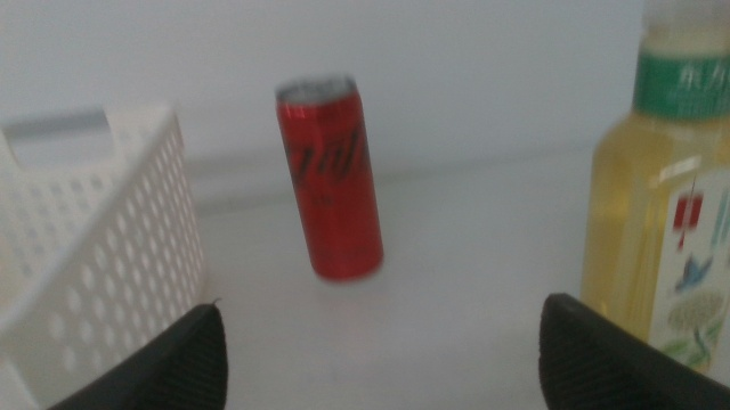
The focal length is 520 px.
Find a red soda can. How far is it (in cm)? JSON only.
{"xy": [317, 101], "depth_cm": 31.2}
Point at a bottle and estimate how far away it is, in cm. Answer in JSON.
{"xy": [655, 285], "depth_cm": 22.9}
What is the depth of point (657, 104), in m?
0.21
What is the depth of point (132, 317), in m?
0.24
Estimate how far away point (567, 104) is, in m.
0.54
